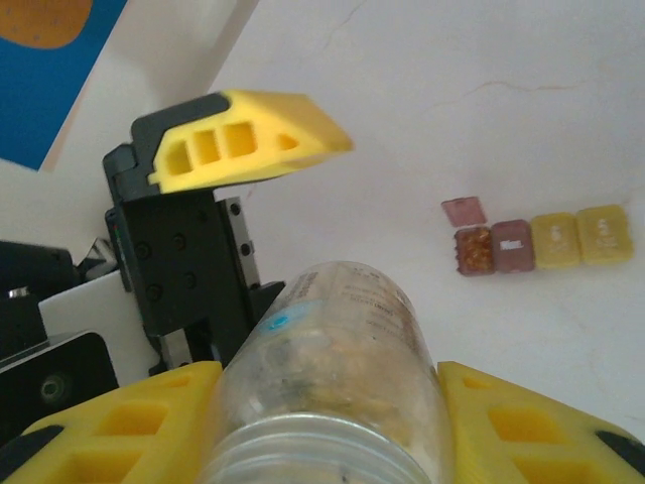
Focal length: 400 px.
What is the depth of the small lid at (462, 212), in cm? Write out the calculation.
Real size ~ 2.7 cm
Edges: (447, 215), (483, 209)
Apparent size = sqrt((483 - 447)**2 + (215 - 209)**2) = 36 px
Distance from the camera = focal length * real size / apparent size = 400 * 2.7 / 36 = 30.0 cm
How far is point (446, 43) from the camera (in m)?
0.41
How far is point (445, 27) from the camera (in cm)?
40.9
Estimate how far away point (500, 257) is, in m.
0.30
